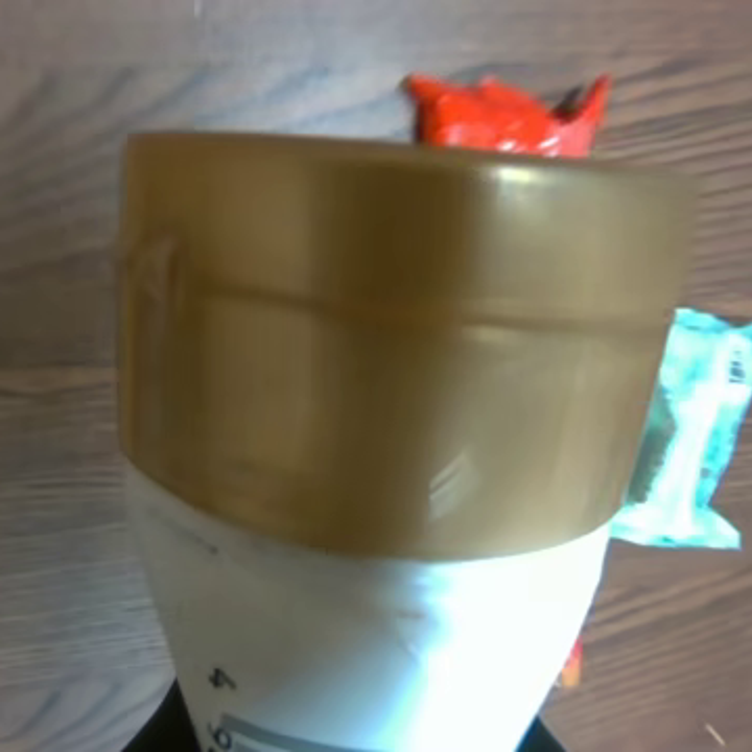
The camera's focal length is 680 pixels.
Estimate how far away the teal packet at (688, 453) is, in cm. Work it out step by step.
Real size ≈ 12.0 cm
Endpoints: (674, 545), (710, 316)
Size in the image = √((710 - 674)² + (545 - 316)²) = 232 px
Distance = focal length × real size / size in the image = 680 × 12.0 / 232 = 35.2 cm
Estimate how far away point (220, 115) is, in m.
0.296
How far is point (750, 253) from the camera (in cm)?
36.1
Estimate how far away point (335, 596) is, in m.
0.065
